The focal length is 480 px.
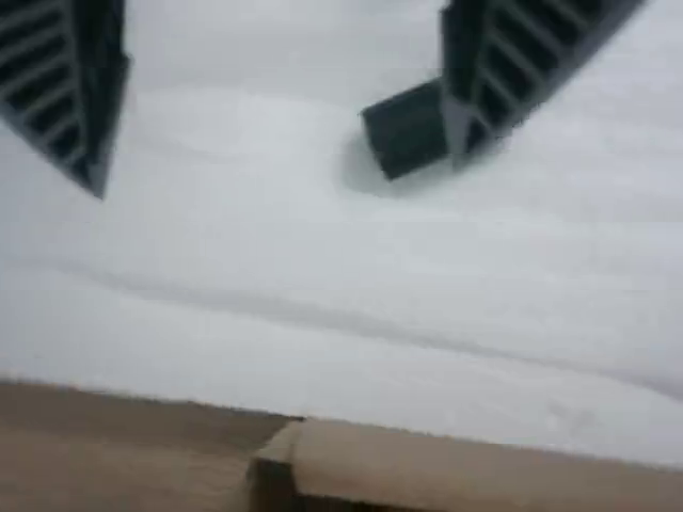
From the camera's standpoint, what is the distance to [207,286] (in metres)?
0.25

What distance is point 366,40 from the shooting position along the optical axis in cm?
24.2

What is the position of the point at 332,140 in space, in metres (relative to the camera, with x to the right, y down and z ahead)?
(-0.001, -0.055, 0.244)

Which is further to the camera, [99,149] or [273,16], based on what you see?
[273,16]

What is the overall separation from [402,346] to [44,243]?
0.681 ft

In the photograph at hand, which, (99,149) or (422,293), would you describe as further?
(422,293)

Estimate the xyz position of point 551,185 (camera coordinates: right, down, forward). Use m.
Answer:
(0.098, -0.029, 0.221)

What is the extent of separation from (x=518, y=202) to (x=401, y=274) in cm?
6.3

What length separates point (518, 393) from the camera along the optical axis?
22.2cm

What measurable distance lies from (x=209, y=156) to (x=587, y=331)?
0.664 ft

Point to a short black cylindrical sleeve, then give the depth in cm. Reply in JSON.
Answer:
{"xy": [411, 128], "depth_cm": 20.7}

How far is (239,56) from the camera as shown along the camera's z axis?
25.5 cm

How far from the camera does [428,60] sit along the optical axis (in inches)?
9.23

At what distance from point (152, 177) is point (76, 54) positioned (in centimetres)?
19.9

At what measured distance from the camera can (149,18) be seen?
0.876ft

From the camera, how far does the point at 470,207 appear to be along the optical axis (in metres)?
0.23

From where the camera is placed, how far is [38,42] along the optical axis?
7.1cm

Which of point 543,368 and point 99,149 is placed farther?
point 543,368
